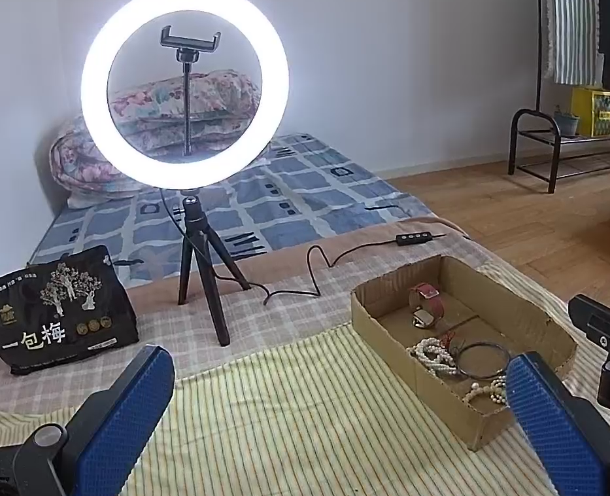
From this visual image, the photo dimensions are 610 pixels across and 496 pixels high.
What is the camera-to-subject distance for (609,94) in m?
1.66

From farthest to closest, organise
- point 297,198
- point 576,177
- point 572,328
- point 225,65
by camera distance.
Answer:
point 576,177
point 225,65
point 297,198
point 572,328

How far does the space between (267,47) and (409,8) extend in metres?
1.60

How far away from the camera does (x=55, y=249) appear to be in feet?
3.01

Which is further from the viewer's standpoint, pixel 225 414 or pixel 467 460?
pixel 225 414

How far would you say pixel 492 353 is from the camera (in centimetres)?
45.3

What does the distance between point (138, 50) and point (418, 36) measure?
1.29 metres

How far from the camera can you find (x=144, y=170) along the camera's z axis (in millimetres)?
474

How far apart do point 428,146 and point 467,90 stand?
38.6 centimetres

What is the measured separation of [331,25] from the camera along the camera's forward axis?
1.60 metres

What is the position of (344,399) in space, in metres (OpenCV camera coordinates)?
(0.042, 0.171, 0.433)

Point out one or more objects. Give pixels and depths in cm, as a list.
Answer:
- striped cloth (303, 478): 34.6 cm

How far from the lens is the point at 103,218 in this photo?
41.56 inches

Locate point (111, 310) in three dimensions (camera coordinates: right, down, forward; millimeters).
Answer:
(-279, 90, 527)

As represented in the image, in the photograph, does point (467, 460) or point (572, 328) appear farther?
point (572, 328)

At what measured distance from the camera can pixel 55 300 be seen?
1.618 feet

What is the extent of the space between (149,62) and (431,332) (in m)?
1.51

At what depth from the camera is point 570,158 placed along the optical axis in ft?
6.82
